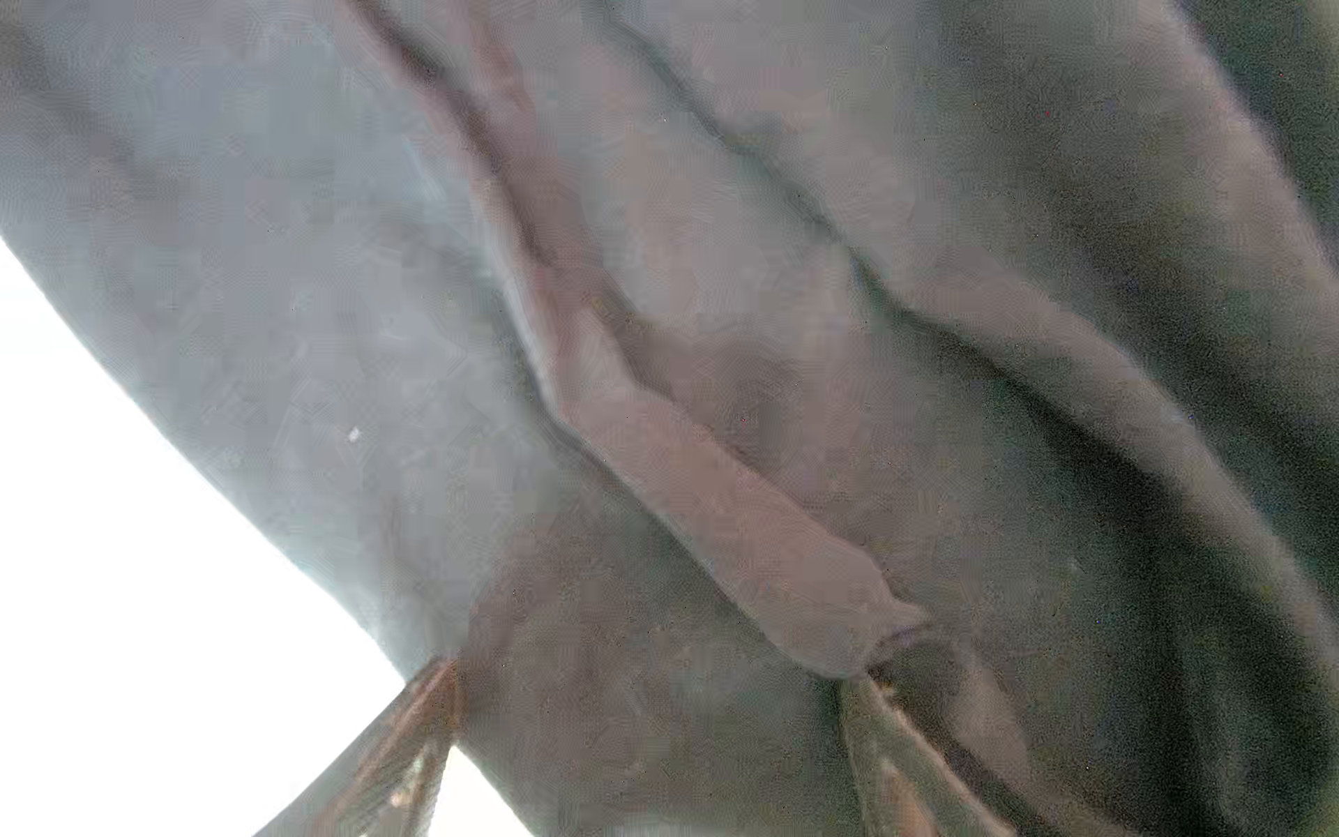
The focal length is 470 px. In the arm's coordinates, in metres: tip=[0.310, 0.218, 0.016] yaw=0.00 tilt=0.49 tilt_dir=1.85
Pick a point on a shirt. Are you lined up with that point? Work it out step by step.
Shirt: at (724, 362)
Where the gripper would land: (640, 685)
Error right in the image: about 0.017 m
Error up in the image: about 0.061 m
Image right, in the arm's axes = (cos(yaw), sin(yaw)) = (cos(0.00), sin(0.00)) = (1.000, 0.000)
Image up, in the arm's axes = (-sin(yaw), cos(yaw)) = (0.000, 1.000)
Move = error right * image right + error up * image up = 0.017 * (1.000, 0.000) + 0.061 * (0.000, 1.000) = (0.017, 0.061) m
Target = tip + move = (0.310, 0.218) + (0.017, 0.061) = (0.327, 0.279) m
Length of the move = sqrt(0.017^2 + 0.061^2) = 0.063 m
Lined up (within 0.02 m)? 0.063 >= 0.02, so no
